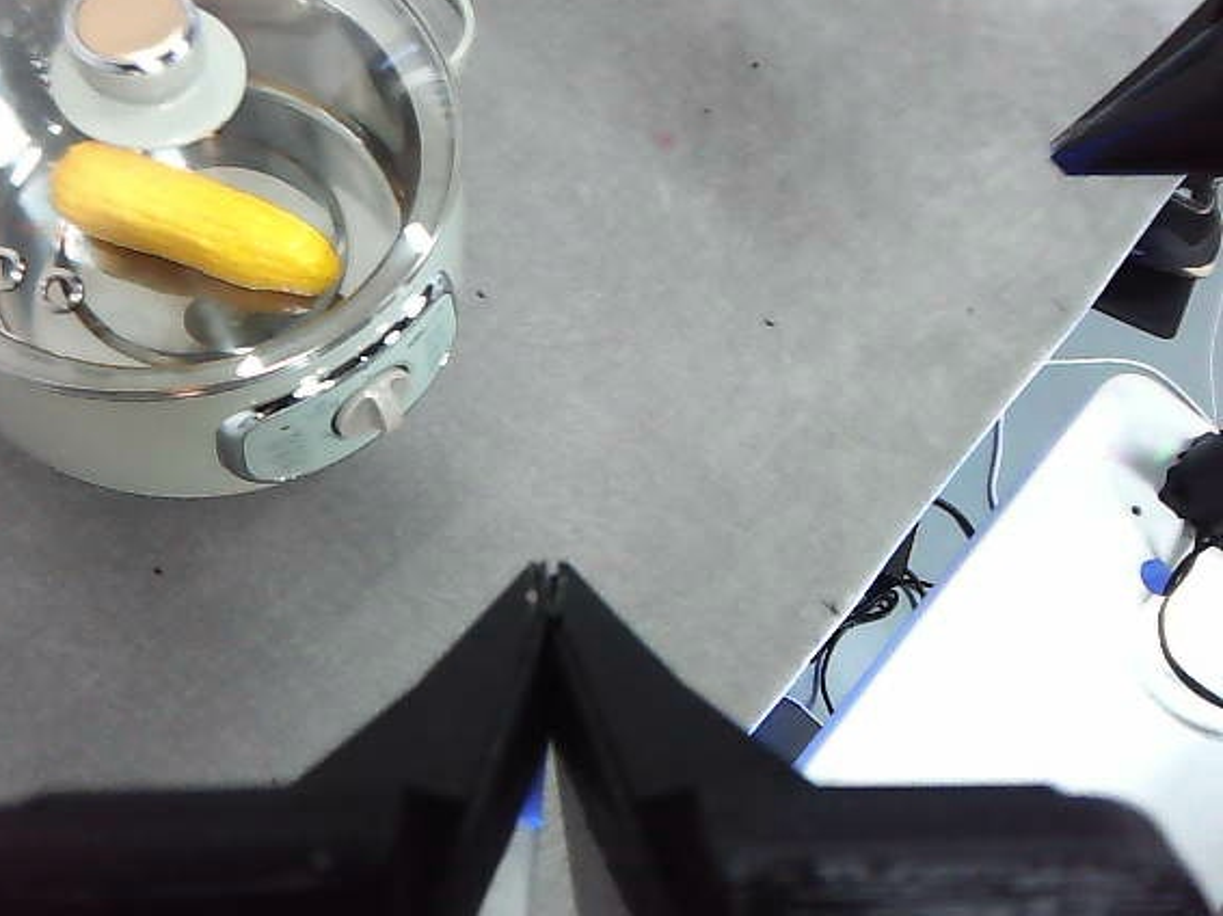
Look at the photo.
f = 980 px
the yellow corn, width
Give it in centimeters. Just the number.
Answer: 4
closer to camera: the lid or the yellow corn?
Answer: lid
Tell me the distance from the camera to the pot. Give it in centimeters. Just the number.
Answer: 38
